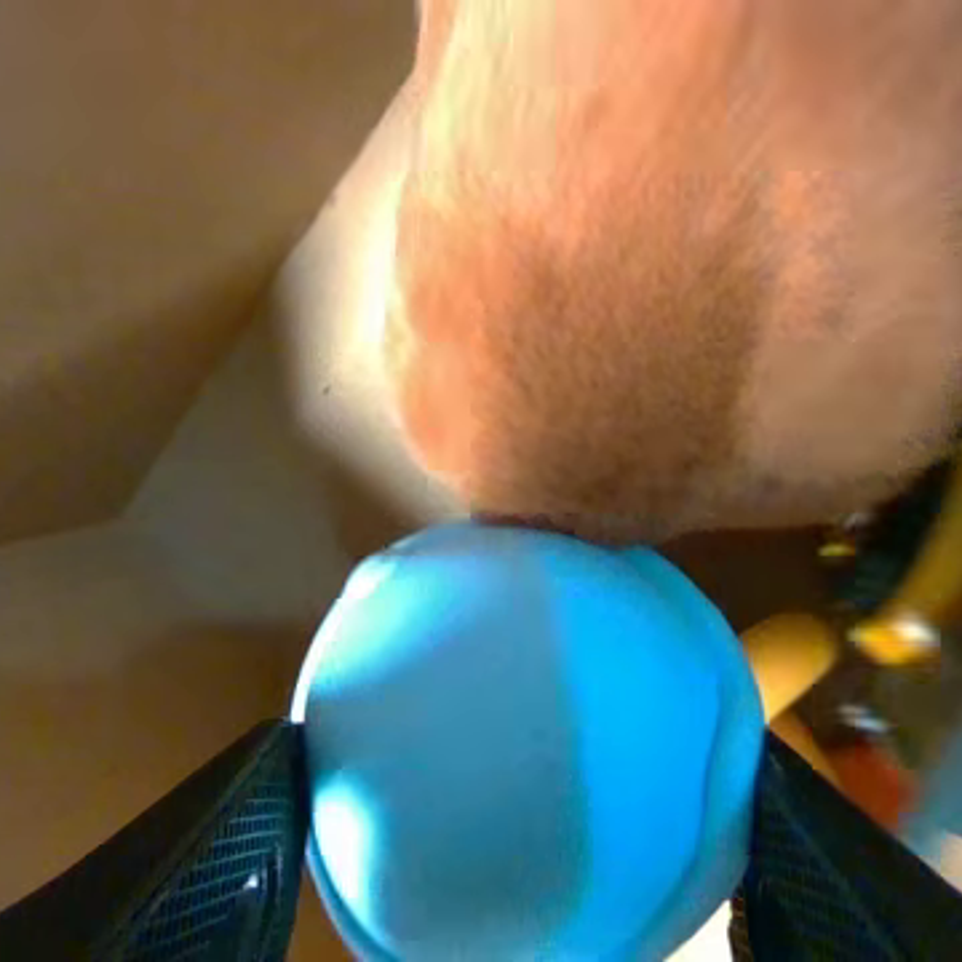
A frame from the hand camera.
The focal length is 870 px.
Q: To line up with the brown furry toy at pixel (698, 268), should the gripper head left or head right?
A. right
B. left
A: A. right
Q: In the picture, would the blue ball at pixel (533, 741) be moved right or left to get to the brown furry toy at pixel (698, 268)?
A. left
B. right
A: B. right
Q: Gripper should avoid the brown furry toy at pixel (698, 268). Up or down in the image?
A. down
B. up
A: A. down
Q: Assuming the brown furry toy at pixel (698, 268) stays put, should the blue ball at pixel (533, 741) be carried down or up in the picture to reach it?
A. up
B. down
A: A. up
Q: Would the fingertips stop short of being level with the brown furry toy at pixel (698, 268) if the gripper moved 3 centimetres the way it points?
A. Yes
B. No
A: B. No
